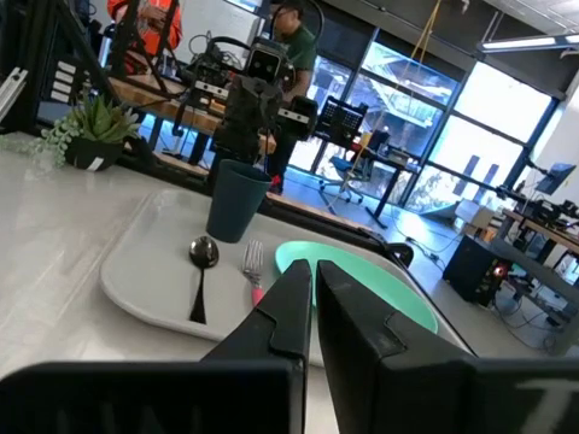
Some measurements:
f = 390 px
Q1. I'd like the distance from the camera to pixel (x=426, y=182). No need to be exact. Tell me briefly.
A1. Close to 5.2 m.

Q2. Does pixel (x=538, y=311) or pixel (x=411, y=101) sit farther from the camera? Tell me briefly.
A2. Pixel (x=411, y=101) lies farther out.

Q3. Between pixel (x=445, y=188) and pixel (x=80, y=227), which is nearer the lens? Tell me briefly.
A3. Pixel (x=80, y=227), it seems.

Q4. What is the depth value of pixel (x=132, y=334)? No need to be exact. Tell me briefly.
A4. Pixel (x=132, y=334) sits about 0.3 m away.

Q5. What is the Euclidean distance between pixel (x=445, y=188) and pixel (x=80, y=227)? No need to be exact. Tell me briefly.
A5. Approximately 5.3 m.

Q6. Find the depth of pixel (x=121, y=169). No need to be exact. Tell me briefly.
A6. It's 0.7 m away.

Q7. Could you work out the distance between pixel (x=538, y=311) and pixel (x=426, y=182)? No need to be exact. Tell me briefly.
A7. Close to 2.1 m.

